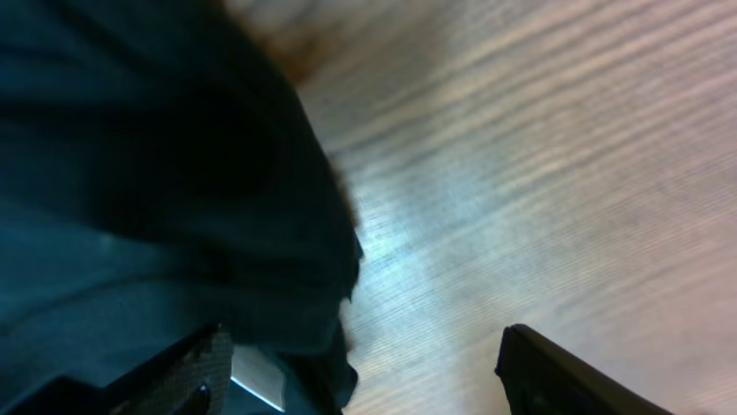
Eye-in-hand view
> What distance separates the dark fabric at column 177, row 229 from the camera, in centimetres?
16.6 centimetres
> In order to align with the dark fabric at column 177, row 229, should the arm translate left or right?
Left
